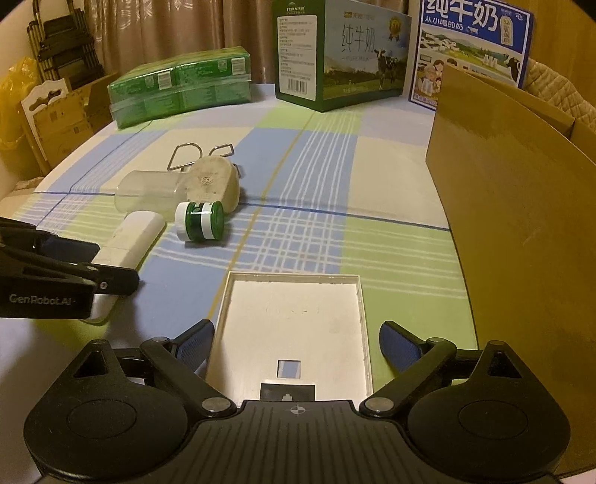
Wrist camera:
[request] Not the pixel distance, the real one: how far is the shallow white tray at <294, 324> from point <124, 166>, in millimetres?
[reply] 326 mm
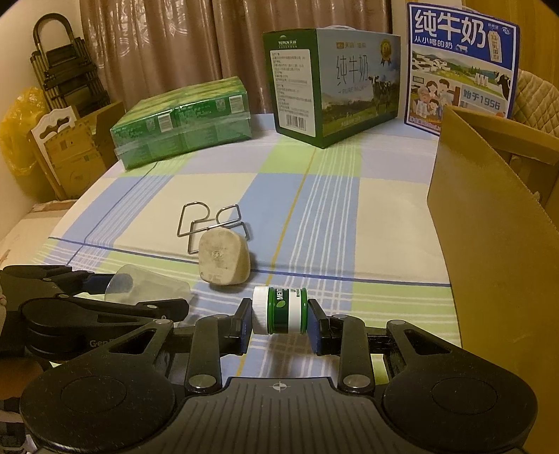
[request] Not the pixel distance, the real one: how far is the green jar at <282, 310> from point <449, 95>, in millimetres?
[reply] 510 mm
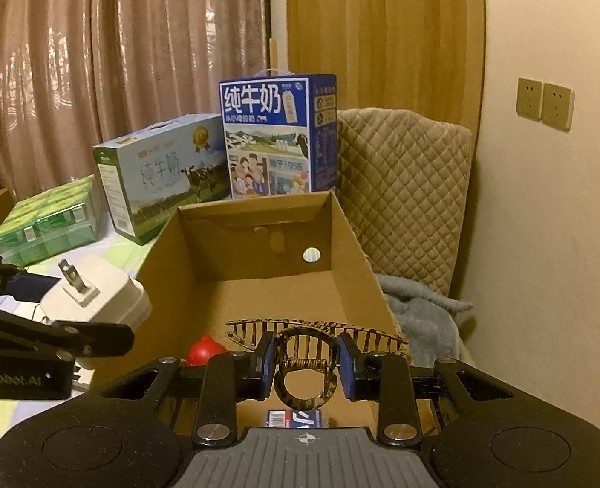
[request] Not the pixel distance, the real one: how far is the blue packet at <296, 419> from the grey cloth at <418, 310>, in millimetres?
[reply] 543 mm
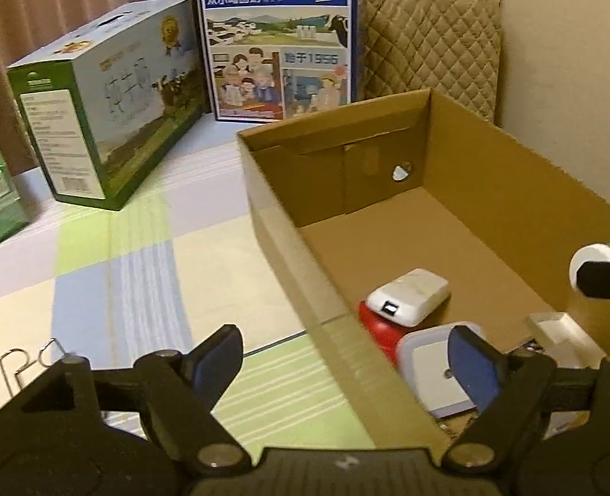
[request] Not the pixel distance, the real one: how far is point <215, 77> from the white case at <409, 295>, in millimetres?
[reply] 475 mm
